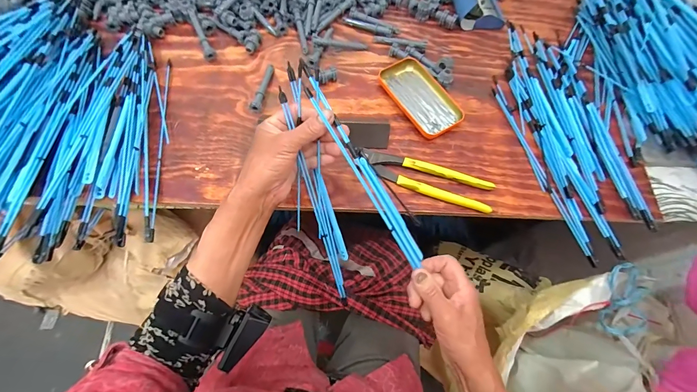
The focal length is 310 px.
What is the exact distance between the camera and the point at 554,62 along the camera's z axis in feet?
1.800

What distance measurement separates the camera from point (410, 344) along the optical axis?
22.03 inches

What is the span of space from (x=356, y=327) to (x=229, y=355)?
0.969 ft

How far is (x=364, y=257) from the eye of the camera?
642mm

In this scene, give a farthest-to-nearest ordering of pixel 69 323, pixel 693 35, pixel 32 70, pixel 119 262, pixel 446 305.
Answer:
pixel 69 323 > pixel 119 262 > pixel 693 35 > pixel 32 70 > pixel 446 305

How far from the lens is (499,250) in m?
1.131

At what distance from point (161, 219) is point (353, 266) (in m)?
0.411

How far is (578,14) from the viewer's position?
612 mm

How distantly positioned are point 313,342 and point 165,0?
0.679 metres

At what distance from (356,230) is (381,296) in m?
0.175

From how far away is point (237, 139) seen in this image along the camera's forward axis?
47.0cm

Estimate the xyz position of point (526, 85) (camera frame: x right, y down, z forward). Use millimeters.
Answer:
(298, -185, 524)

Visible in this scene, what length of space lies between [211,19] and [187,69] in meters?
0.105

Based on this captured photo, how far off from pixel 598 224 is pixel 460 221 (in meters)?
0.628

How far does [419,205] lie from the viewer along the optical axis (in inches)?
17.37

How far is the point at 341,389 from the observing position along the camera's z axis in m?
0.450

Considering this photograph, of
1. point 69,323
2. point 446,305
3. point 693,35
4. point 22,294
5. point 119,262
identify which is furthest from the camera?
point 69,323

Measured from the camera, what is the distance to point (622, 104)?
0.538 m

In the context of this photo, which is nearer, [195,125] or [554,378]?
[195,125]

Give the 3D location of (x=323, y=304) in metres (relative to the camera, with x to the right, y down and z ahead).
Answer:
(-0.046, 0.194, 0.563)

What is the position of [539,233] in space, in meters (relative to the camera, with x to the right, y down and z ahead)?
(0.650, 0.127, 1.065)

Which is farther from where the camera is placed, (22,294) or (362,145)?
(22,294)
